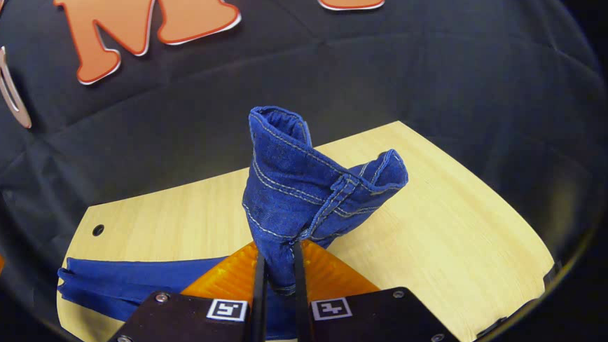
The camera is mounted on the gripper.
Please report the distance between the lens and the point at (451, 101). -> About 24.1 in.
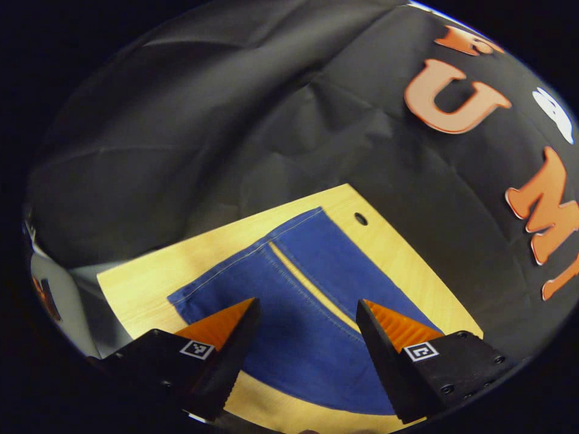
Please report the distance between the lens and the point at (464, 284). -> About 20.1 in.
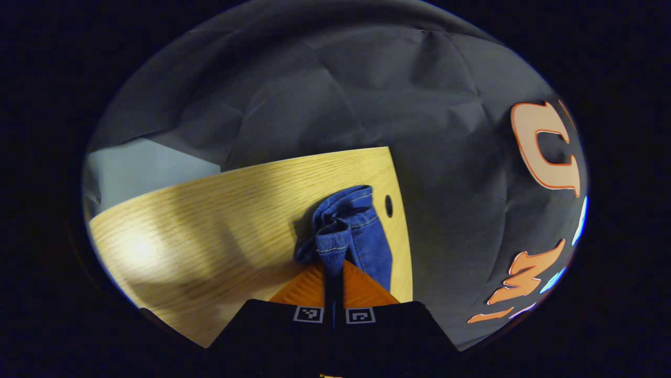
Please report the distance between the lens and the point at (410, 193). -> About 17.8 in.
